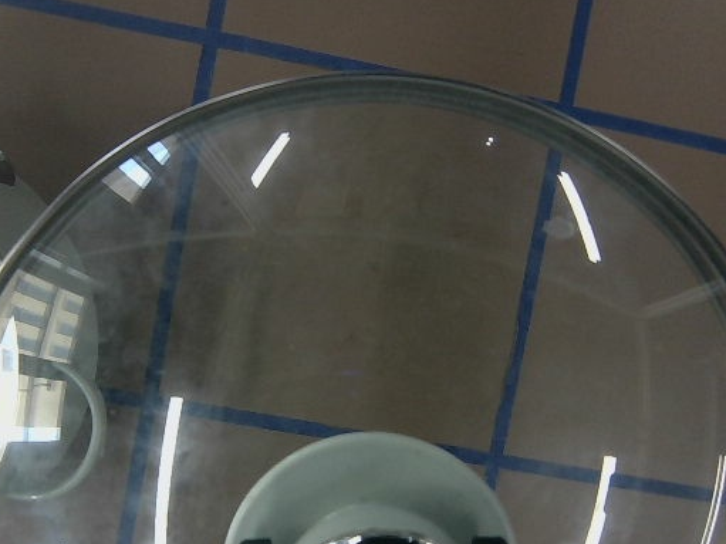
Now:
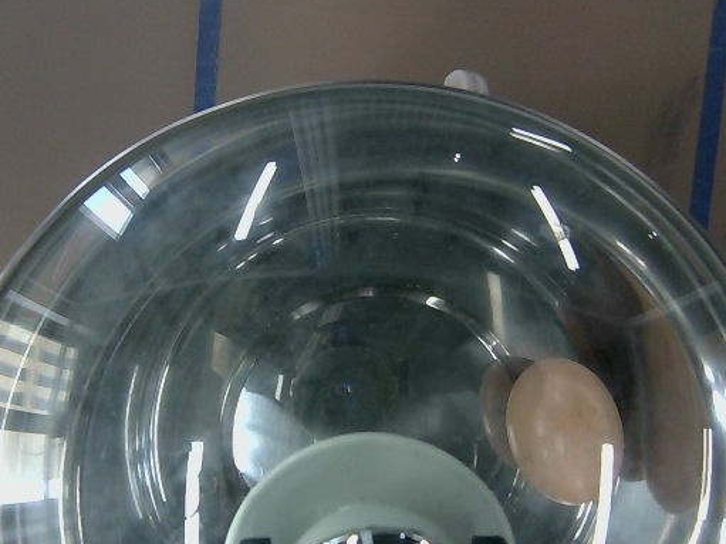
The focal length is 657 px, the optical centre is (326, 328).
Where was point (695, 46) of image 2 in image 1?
[181, 82]
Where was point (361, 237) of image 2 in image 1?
out of view
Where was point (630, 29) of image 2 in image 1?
[132, 63]
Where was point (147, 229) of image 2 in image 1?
out of view
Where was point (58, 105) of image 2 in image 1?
out of view
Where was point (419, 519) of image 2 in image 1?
moved
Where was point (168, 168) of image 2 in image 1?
out of view
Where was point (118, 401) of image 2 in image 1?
out of view
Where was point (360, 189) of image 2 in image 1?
out of view
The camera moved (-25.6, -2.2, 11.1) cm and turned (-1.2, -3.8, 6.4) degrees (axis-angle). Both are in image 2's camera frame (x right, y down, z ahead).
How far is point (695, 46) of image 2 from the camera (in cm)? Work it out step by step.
Match in image 1: (181, 82)
Lens distortion: small
With the camera's turn undone = (181, 82) rotated by (1.2, 3.8, -6.4) degrees = (198, 85)
Shift in x = 198 - 695 = -497 px
Pixels from centre = 198 - 326 = -128 px
Depth = (focal length × move right - pixels from centre × move ahead) / shift = (657 × (-25.6) - (-128) × 11.1) / (-497) = (-16819.2 - (-1420.8)) / (-497) = -15398.4 / (-497) = 31.0 cm
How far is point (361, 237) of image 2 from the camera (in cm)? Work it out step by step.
Match in image 1: out of view, so can't triangulate
Depth by eye ≈ 24.2 cm
